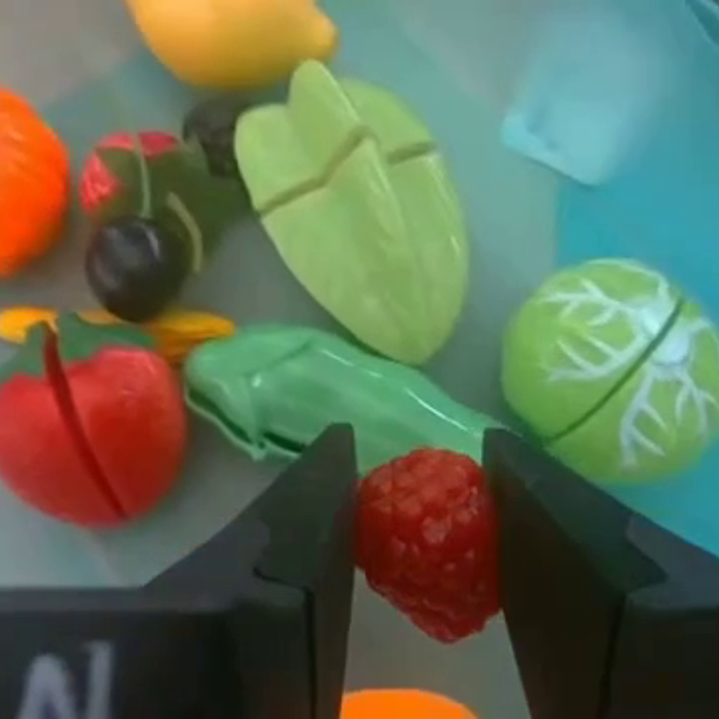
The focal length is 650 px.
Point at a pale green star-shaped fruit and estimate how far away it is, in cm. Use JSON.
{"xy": [354, 200], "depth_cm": 15.4}
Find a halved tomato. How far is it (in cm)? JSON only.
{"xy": [84, 422], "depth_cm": 13.4}
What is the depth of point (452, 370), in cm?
18.4
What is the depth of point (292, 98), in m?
0.16
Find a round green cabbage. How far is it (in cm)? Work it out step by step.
Position in the image: (618, 374)
Opposite edges: (540, 286), (696, 460)
Size in the image = √((696 - 540)² + (460 - 286)²) = 234 px
Real size ≈ 5.2 cm
Distance = focal length · real size / size in the image = 650 · 5.2 / 234 = 14.4 cm
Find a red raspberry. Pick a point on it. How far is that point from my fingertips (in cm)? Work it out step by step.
Where the fingertips would meet: pixel (426, 465), depth ≈ 10.9 cm
Red raspberry: pixel (428, 538), depth ≈ 9.3 cm
Forward = object depth - fingertip depth = 9.3 - 10.9 = -1.6 cm
Right of the fingertips ≈ -0.1 cm
Down from the fingertips ≈ 0.8 cm
Distance = √(forward² + right² + down²) = √((-1.6)² + (-0.1)² + 0.8²) = 1.8 cm
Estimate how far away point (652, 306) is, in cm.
14.1
